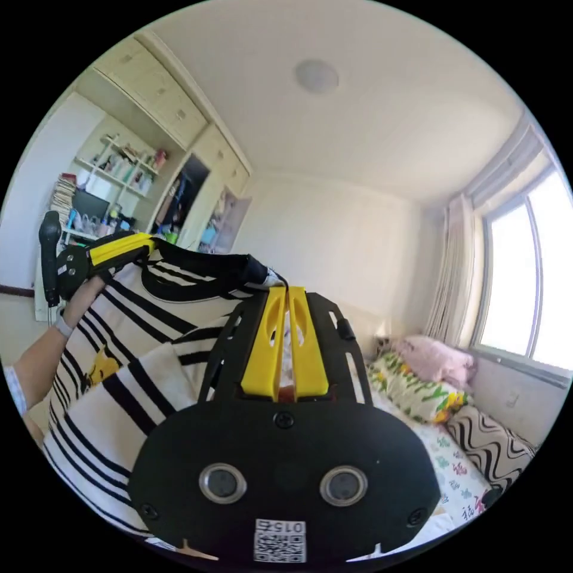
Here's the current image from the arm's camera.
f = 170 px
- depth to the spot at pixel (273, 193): 2.34 m
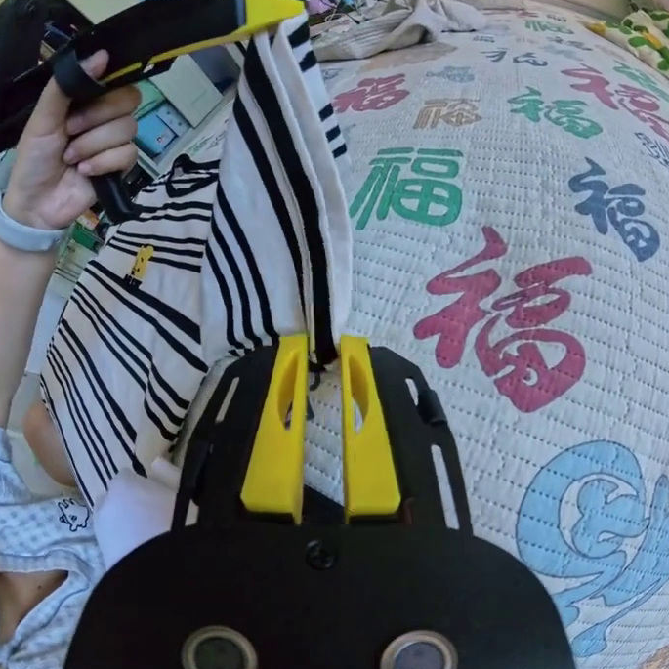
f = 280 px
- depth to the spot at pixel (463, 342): 0.14 m
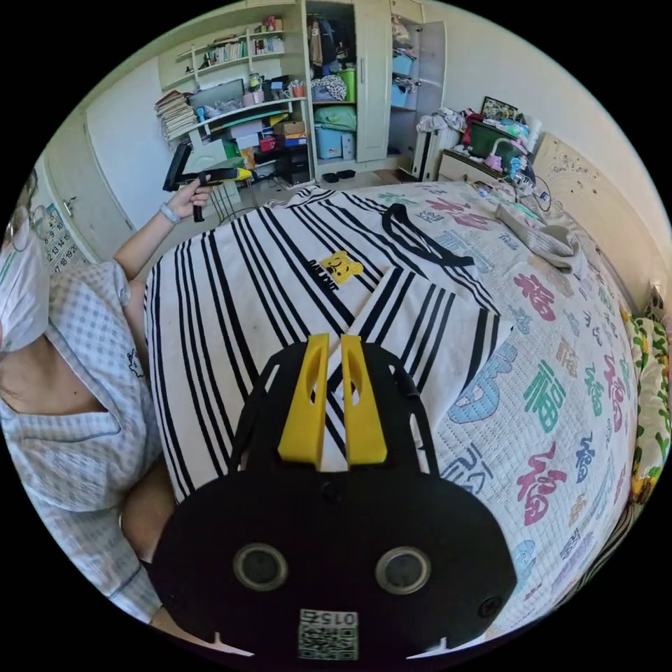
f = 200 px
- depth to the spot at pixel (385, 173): 1.28 m
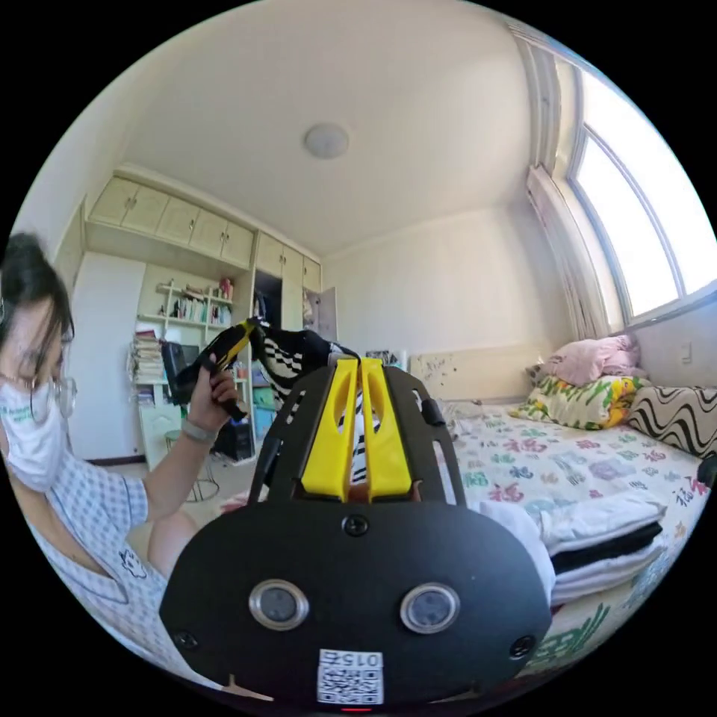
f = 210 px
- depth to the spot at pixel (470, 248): 2.02 m
